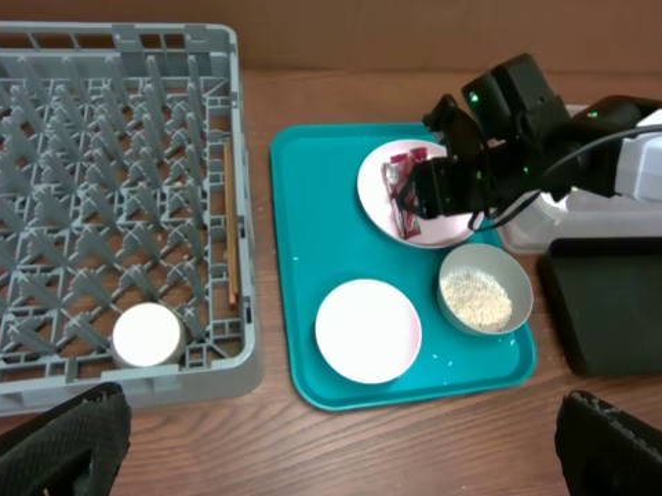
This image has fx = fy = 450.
what is distance of point [548, 211] to the camera
Report lengths in cm. Roughly is fine. Don't use digits.
Answer:
Fifty-five centimetres
what is distance of point [250, 430] to the camera
Report lengths in cm. Roughly is fine. Don't use digits.
Answer:
Forty-nine centimetres
what is distance of point [584, 139] to the camera
Report lengths in cm. Roughly is fine. Don't use digits.
Answer:
Thirty-five centimetres
what is distance of point [448, 316] to the camera
Report lengths in cm. Roughly is fine. Don't use digits.
Answer:
Fifty-five centimetres
